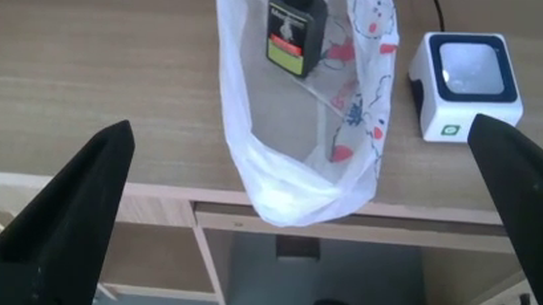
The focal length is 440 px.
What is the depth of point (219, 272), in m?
0.831
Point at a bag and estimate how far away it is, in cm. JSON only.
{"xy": [299, 170], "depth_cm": 35.2}
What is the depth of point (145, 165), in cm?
45.2
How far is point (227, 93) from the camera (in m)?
0.398
